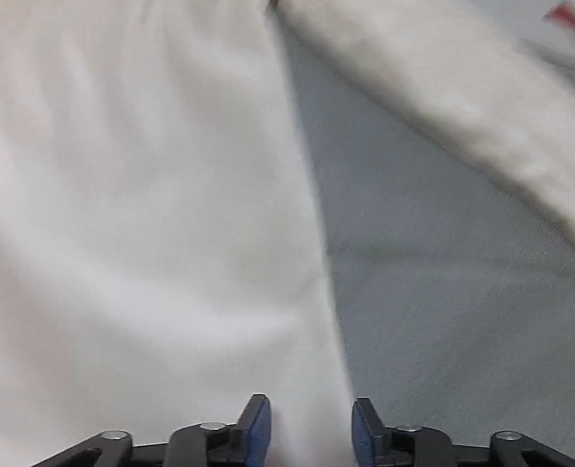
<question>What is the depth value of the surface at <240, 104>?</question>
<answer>231 mm</answer>
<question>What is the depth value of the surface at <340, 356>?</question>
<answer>188 mm</answer>
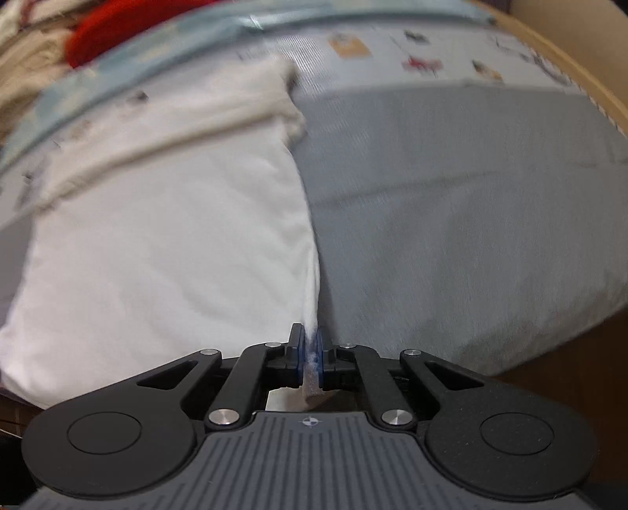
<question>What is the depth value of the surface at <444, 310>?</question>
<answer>203 mm</answer>
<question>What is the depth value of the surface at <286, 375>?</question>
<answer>93 mm</answer>
